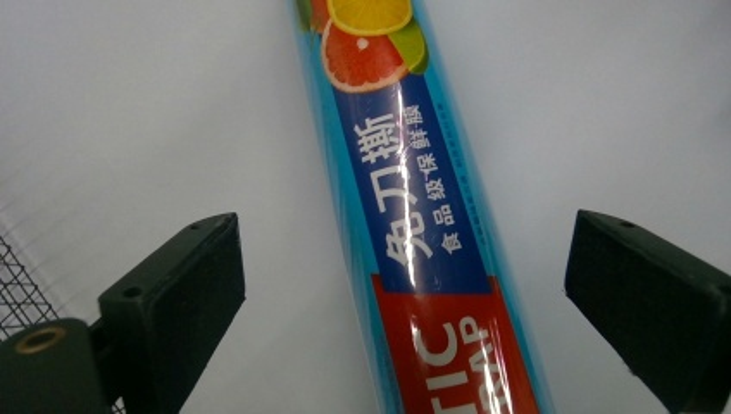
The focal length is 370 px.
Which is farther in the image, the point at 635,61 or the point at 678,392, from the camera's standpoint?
the point at 635,61

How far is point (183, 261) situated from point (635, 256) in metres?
0.088

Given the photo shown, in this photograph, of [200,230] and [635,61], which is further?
[635,61]

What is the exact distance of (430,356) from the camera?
0.110 meters

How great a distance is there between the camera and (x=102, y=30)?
8.46 inches

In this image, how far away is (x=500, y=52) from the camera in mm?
190

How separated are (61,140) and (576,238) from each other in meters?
0.250

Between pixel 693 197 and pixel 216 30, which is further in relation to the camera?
pixel 216 30

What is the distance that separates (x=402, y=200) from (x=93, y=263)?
167mm

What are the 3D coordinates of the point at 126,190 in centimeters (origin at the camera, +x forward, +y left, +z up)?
(19.4, 12.4, 0.8)

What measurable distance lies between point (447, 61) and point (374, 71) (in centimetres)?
7.8

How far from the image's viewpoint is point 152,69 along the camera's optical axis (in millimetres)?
207

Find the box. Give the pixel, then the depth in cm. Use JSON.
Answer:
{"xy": [423, 226], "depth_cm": 11.7}

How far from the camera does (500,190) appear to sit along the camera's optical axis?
177mm

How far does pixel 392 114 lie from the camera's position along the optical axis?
12.6 centimetres

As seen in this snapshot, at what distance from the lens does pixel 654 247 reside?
0.073 m

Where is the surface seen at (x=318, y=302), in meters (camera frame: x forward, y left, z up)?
(0.176, 0.021, -0.045)

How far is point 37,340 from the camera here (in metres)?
0.057
